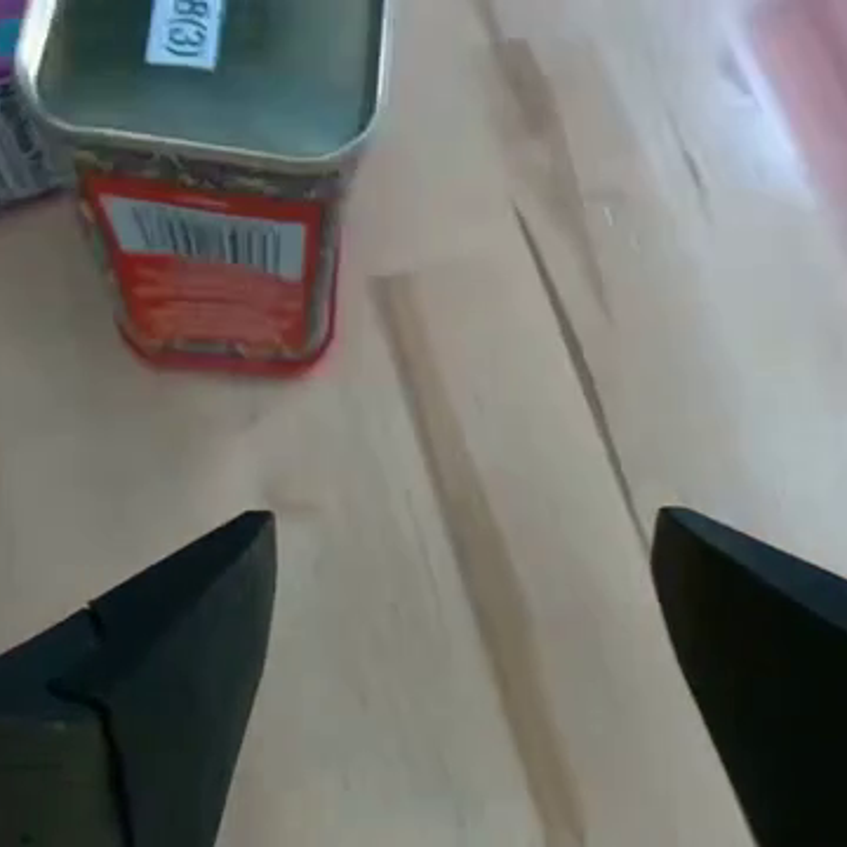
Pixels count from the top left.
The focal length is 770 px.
(1) In the wrist camera's image, what's the vertical gap between the tin at [215, 175] and the gripper's pointing direction?
A: 0.050 m up
B: 0.050 m down
Solution: A
(2) Would the tin at [215, 175] remain out ahead of the end effector after it moves 0.031 m forward?
A: No
B: Yes
Solution: A
(3) I need to center on the tin at [215, 175]. Shift left or right?
A: right
B: left
Solution: B
